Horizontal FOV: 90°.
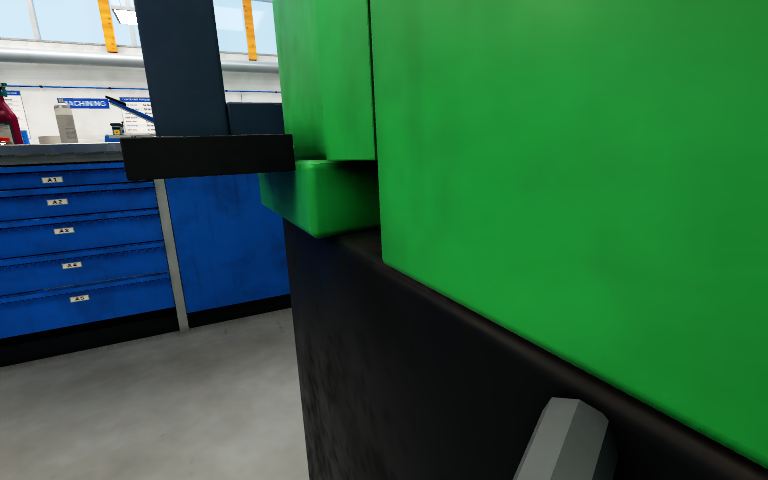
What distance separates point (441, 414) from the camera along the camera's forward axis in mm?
247

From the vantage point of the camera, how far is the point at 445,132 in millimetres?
203

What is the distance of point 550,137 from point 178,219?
76.06 inches

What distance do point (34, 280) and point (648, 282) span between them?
2.14 metres

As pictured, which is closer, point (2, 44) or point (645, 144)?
point (645, 144)

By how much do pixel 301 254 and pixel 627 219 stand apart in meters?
0.48

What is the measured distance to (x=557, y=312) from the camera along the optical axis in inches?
5.97

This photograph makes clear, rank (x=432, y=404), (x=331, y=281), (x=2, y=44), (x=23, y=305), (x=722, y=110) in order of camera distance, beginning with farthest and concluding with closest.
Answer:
1. (x=2, y=44)
2. (x=23, y=305)
3. (x=331, y=281)
4. (x=432, y=404)
5. (x=722, y=110)

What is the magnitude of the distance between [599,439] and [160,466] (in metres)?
1.27

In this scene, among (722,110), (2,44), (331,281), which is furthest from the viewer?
(2,44)

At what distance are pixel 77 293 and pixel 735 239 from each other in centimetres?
213.2

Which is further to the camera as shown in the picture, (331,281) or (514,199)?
(331,281)

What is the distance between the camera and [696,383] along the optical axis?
4.34 inches

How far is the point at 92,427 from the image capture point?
1.23 m

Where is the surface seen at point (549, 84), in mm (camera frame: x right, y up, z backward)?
(60, 57, -141)

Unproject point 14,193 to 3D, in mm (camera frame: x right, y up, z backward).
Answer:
(-1443, 182, -1515)

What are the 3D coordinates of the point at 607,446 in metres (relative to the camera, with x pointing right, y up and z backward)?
(0.077, -0.071, -0.133)

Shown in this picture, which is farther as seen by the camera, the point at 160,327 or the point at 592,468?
the point at 160,327

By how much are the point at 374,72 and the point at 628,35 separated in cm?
18.1

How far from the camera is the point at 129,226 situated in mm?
1715

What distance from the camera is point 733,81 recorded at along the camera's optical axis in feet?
0.31

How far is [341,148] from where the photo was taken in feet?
1.14

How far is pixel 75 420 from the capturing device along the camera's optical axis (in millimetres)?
1264
